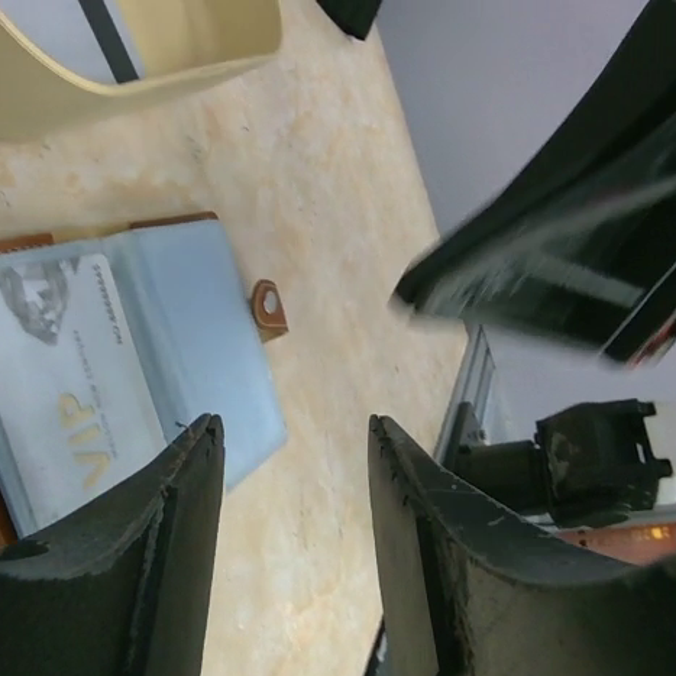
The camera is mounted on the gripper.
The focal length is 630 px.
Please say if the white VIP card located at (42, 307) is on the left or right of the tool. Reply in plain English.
Should be left.

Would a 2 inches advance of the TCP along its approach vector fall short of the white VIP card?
No

